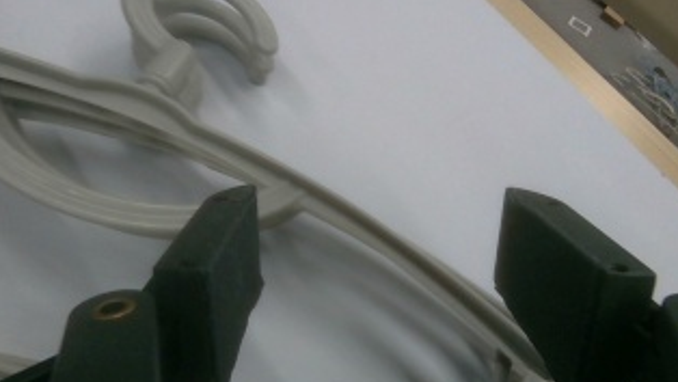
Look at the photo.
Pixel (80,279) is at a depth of 158 mm.
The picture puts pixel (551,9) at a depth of 2112 mm.
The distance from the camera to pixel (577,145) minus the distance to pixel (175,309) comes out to 240 mm.
